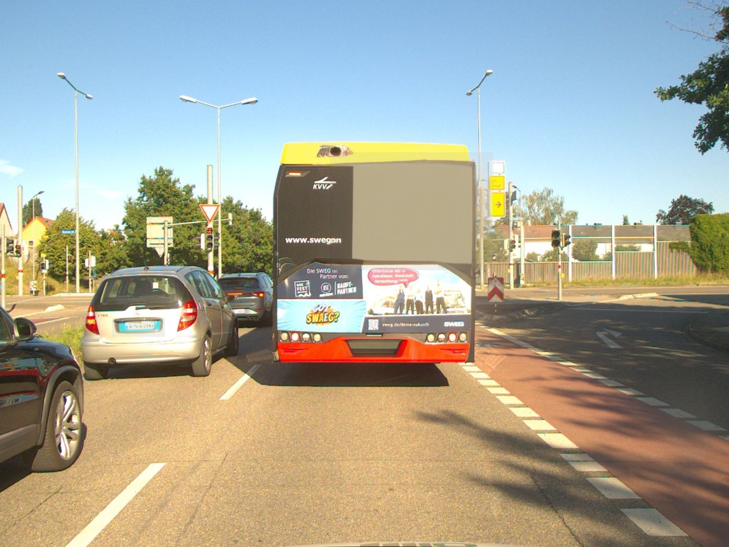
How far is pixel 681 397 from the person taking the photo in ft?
29.8

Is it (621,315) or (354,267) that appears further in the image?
(621,315)

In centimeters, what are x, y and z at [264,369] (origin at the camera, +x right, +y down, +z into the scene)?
(-154, 141, 1134)

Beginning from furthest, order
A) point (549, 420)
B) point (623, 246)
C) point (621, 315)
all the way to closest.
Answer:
point (623, 246)
point (621, 315)
point (549, 420)

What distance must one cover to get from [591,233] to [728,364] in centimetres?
5471

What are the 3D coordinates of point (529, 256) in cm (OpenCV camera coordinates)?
(1476, -147, 6552)

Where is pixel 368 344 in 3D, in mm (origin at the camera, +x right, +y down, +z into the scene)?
(57, 848, 9217)

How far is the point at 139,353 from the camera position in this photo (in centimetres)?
1033

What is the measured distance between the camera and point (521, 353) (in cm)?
1371

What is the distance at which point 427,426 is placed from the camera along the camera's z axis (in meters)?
7.19

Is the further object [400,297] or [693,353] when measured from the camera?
[693,353]

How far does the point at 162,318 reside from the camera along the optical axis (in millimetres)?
10339

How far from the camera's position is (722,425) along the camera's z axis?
7.40 meters

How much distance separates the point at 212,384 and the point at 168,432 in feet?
10.0

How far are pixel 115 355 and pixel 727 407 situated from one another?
7.91 m

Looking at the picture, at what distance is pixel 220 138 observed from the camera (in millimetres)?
32908

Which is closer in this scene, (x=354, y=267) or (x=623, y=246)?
(x=354, y=267)

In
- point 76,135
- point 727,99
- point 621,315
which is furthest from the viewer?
point 76,135

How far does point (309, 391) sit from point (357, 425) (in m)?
0.84

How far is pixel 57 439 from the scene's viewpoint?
18.2 feet

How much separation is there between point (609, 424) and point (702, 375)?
4.35 m

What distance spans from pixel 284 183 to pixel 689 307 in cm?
2263

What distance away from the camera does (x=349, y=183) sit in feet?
29.4
